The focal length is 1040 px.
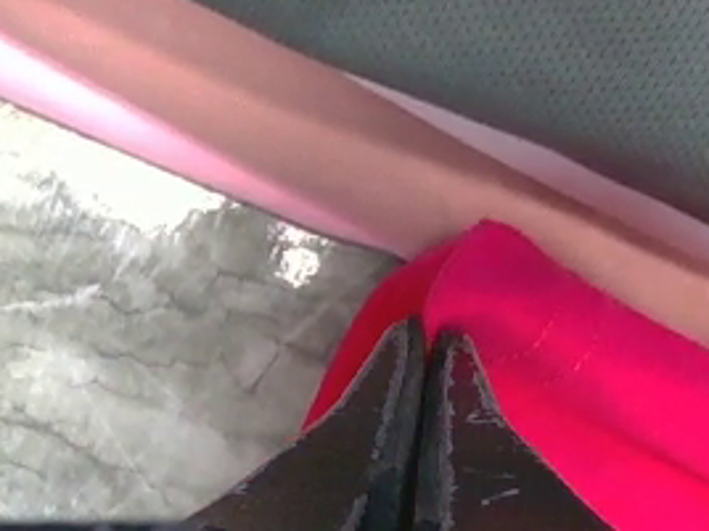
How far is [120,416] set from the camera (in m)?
0.223

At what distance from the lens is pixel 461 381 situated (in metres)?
0.120

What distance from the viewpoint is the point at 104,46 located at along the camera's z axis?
0.607 ft

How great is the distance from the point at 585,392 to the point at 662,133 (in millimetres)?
77

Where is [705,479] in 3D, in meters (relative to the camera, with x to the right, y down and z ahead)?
(0.070, 0.043, 0.202)

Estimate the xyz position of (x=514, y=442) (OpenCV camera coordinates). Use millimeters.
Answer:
(16, 17, 100)

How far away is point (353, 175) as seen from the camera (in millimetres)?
188

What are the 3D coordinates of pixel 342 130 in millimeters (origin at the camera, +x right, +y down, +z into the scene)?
(-2, -24, 183)

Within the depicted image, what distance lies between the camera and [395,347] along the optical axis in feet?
0.440

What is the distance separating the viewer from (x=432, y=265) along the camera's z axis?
7.34 inches

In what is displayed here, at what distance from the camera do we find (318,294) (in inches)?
8.97

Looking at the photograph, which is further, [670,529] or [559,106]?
[670,529]

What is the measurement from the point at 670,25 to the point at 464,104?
29 mm

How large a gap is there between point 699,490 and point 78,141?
0.146 metres

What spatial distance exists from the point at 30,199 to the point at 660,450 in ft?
0.450

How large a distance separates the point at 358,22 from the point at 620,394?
10.0 cm

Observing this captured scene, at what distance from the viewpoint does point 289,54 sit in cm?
17.6

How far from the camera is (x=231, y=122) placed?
18.8 centimetres
